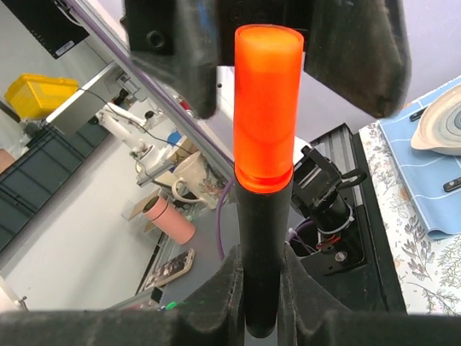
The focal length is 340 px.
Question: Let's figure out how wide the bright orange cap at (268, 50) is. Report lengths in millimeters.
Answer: 14

